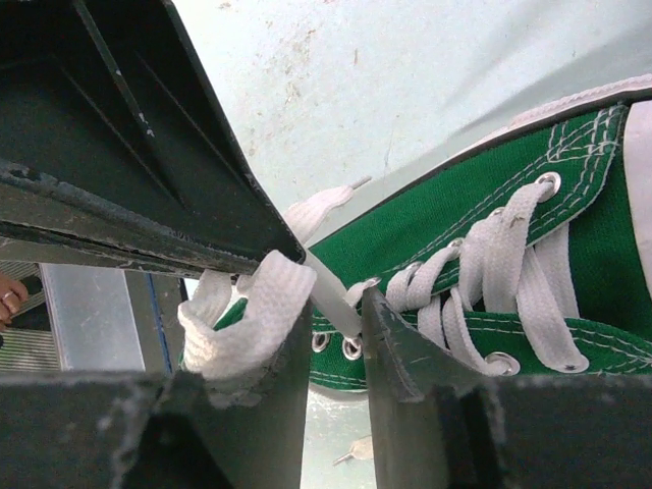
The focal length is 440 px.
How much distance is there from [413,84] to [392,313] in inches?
4.77

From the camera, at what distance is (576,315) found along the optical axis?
0.369ft

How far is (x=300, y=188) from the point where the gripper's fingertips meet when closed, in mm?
123

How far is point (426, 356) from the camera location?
0.289ft

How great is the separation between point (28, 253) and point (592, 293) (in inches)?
5.28

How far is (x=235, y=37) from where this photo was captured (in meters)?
0.289

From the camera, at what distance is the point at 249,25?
0.277 m

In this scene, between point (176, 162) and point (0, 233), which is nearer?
point (0, 233)

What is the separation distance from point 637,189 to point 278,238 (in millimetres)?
92

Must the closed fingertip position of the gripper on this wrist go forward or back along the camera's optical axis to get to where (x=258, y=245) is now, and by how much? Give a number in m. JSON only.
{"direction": "back", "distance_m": 0.031}

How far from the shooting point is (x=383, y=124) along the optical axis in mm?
210

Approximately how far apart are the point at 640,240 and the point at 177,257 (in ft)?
0.361

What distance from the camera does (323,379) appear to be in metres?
0.165

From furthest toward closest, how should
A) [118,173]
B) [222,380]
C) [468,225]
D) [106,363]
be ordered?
[106,363] > [468,225] > [118,173] > [222,380]

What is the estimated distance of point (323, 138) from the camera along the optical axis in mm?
241

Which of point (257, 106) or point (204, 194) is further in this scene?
point (257, 106)

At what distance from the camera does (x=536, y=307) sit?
0.366 feet

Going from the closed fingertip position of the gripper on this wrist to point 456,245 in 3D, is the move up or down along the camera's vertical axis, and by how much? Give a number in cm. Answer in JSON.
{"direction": "up", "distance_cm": 1.8}

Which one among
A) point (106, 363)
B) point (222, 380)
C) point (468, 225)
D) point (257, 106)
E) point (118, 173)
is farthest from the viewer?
point (106, 363)

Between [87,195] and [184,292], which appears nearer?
[87,195]

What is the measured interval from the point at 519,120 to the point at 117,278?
0.471m

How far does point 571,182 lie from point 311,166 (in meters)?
0.158

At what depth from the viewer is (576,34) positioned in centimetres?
14.6

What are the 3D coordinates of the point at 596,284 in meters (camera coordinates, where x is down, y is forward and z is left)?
(0.010, 0.109, -0.069)

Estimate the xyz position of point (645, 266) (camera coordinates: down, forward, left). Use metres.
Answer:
(0.005, 0.101, -0.076)

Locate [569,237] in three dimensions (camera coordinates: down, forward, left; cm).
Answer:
(-0.2, 11.4, -6.5)

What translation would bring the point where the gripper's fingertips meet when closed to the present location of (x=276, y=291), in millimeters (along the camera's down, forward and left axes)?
(-7, -42, 15)
